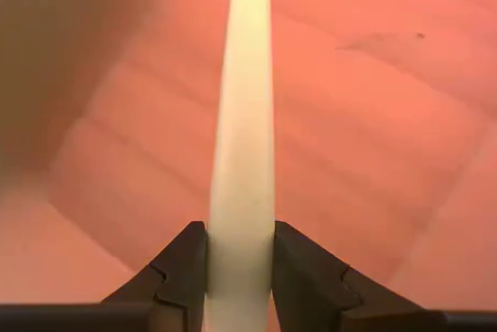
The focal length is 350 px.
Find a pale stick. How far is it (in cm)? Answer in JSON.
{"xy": [240, 213], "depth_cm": 9.3}
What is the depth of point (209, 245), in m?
0.094
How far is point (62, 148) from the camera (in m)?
0.184
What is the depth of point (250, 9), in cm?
10.4
